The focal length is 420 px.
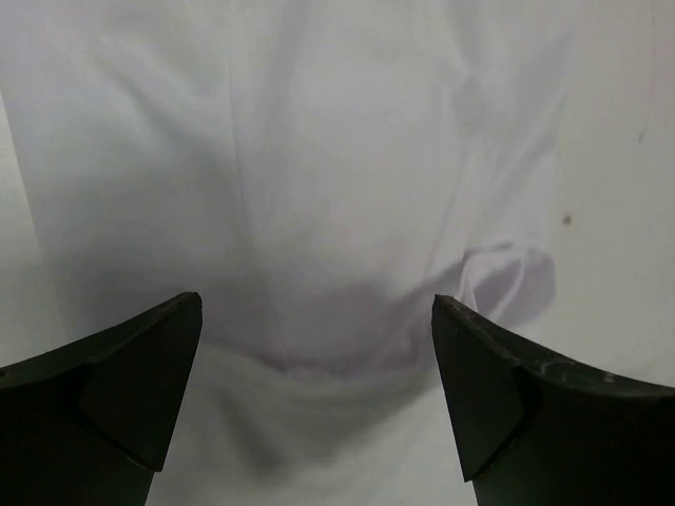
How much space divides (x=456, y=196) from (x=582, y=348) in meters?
0.15

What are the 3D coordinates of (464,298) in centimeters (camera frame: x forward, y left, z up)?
(22.2, -7.3, -2.2)

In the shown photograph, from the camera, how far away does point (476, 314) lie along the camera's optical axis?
119 millimetres

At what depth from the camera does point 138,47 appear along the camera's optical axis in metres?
0.15

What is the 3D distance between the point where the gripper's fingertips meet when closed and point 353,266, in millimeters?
49

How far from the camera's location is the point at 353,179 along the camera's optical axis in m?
0.19

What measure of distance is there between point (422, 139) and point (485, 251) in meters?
0.07

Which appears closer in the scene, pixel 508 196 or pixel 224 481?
pixel 224 481

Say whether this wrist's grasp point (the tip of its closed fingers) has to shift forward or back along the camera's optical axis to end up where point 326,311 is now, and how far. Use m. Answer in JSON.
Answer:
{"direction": "forward", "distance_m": 0.044}

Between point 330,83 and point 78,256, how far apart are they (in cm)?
12.0

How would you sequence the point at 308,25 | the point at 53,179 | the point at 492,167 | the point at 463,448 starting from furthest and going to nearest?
the point at 492,167
the point at 308,25
the point at 53,179
the point at 463,448

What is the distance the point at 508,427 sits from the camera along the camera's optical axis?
8.5 centimetres

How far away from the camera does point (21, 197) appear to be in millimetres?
142

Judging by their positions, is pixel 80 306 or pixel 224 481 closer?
pixel 80 306

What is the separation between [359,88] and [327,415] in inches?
6.09

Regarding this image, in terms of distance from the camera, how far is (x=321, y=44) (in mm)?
169

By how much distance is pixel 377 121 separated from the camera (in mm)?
185

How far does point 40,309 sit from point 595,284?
0.967 ft

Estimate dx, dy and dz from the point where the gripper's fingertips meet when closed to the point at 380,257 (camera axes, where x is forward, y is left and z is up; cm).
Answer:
(4.9, -3.0, 1.6)

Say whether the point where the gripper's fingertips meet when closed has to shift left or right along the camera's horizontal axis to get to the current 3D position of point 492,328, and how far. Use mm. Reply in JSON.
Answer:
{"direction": "right", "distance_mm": 48}

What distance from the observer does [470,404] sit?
107mm

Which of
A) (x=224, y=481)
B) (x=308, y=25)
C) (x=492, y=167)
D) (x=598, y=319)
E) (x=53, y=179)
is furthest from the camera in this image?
(x=598, y=319)

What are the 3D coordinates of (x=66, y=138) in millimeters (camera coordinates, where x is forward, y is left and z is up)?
(144, 92, 42)

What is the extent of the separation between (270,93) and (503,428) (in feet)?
0.47

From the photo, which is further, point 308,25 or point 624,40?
point 624,40

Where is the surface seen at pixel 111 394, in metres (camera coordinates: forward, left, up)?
(0.091, 0.048, -0.030)

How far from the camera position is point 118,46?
0.472 feet
